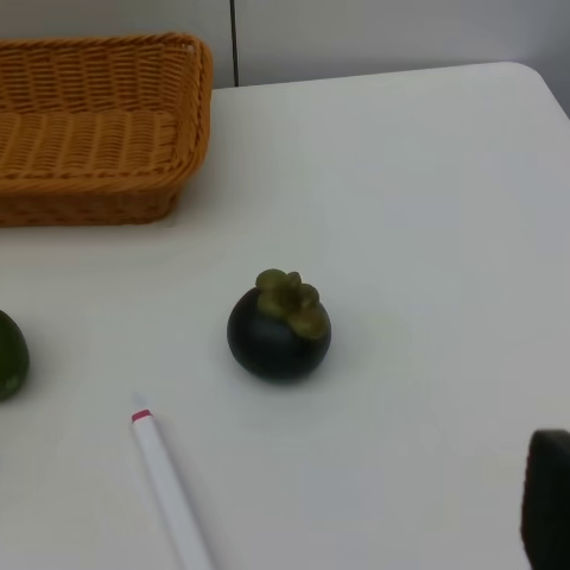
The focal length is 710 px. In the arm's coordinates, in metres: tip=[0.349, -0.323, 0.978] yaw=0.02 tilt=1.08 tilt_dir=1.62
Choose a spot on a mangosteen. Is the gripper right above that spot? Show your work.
Mangosteen: at (278, 328)
Where the gripper would land: below the picture
Error right in the picture ≈ 0.012 m
Error up in the picture ≈ 0.186 m
Picture right, in the arm's axes = (cos(yaw), sin(yaw)) = (cos(0.02), sin(0.02)) = (1.000, 0.020)
Picture up, in the arm's axes = (-sin(yaw), cos(yaw)) = (-0.020, 1.000)
Move = error right × picture right + error up × picture up = 0.012 × (1.000, 0.020) + 0.186 × (-0.020, 1.000) = (0.008, 0.186) m
Goal = tip + move = (0.349, -0.323) + (0.008, 0.186) = (0.357, -0.137) m
Distance to move = √(0.008² + 0.186²) = 0.186 m
Lined up (within 0.02 m)? 0.186 ≥ 0.02, so no
